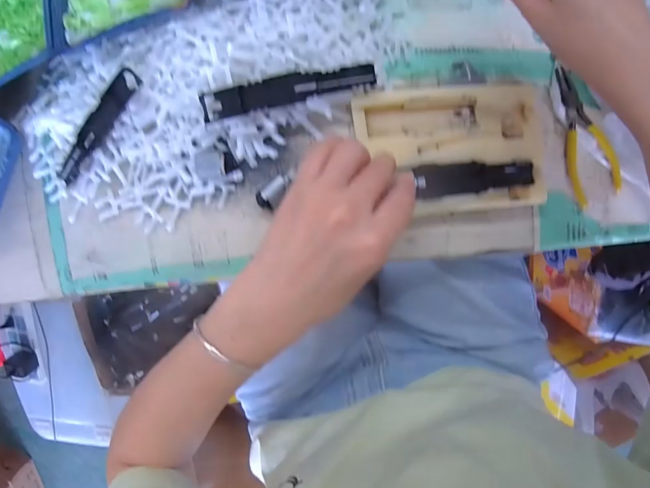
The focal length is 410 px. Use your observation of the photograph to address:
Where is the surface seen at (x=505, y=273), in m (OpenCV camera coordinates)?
(0.170, 0.025, 0.359)

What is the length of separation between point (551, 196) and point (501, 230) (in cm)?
5.2

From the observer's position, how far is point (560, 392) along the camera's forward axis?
0.66 metres

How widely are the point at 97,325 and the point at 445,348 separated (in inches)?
24.21

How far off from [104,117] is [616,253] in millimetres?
653

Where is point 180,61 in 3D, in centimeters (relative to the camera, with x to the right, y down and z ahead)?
(-10.4, -13.5, 26.4)

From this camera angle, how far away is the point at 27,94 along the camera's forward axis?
0.29 metres

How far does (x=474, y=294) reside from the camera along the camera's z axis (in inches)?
13.87

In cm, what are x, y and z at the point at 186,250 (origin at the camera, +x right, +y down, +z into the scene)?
(-11.0, 0.4, 31.3)

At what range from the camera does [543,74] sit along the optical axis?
0.28m

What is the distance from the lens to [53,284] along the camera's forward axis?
0.32m

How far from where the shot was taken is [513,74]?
0.28 meters

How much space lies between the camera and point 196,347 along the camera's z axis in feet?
0.81

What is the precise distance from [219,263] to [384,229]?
15.4 centimetres

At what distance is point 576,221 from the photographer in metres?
0.29

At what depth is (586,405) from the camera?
0.63 m

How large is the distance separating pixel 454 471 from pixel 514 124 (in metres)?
0.24
